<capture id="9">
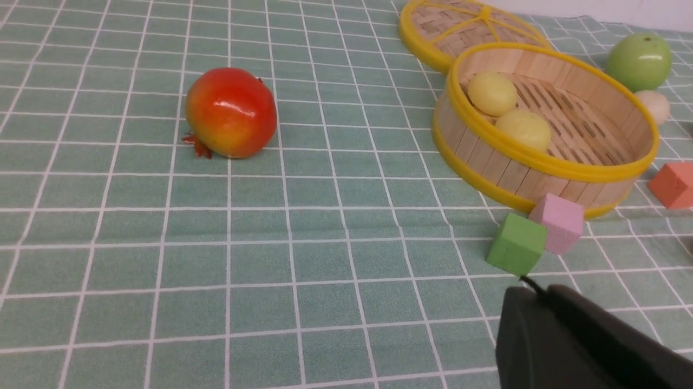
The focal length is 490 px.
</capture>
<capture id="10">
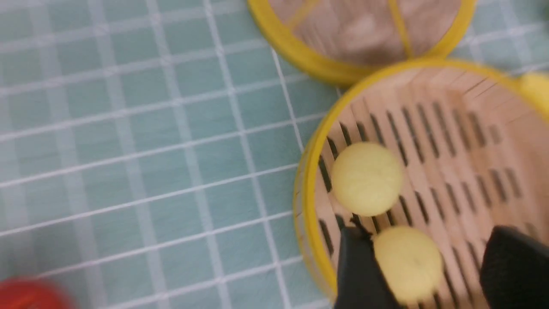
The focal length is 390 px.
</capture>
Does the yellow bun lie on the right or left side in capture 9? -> Right
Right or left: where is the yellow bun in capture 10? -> Right
